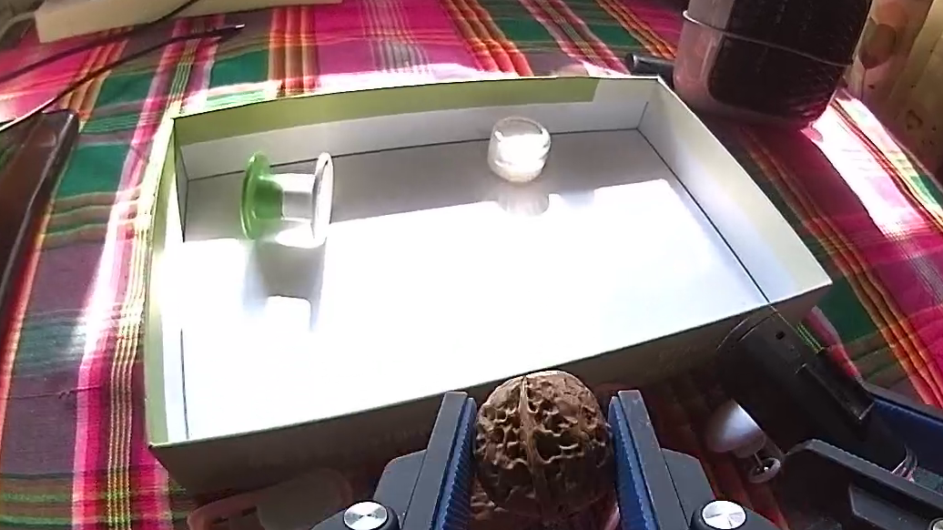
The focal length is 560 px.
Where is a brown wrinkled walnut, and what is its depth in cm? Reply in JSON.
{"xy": [543, 445], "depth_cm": 10.3}
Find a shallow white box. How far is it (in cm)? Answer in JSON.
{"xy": [614, 269], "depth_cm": 23.2}
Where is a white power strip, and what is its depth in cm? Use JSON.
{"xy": [98, 2], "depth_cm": 27.6}
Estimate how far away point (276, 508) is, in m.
0.122
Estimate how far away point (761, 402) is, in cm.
13.9
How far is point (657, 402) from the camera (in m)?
0.194
